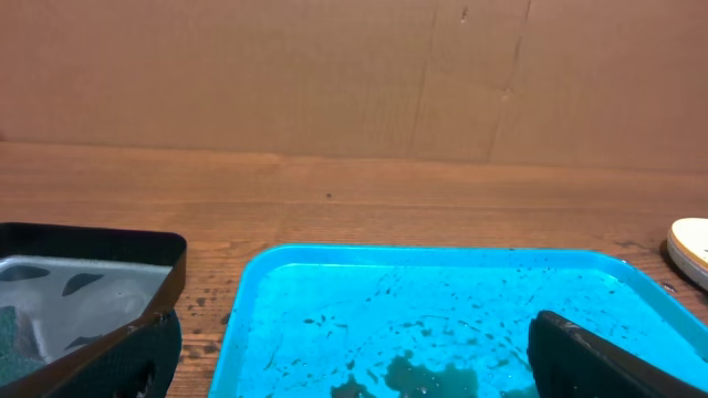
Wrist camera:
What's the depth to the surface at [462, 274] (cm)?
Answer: 36.7 centimeters
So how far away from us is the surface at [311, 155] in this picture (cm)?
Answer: 60.3 centimeters
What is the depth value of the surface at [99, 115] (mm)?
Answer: 554 millimeters
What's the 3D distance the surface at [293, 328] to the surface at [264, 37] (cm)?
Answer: 41.7 centimeters
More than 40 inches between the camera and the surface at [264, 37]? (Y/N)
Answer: N
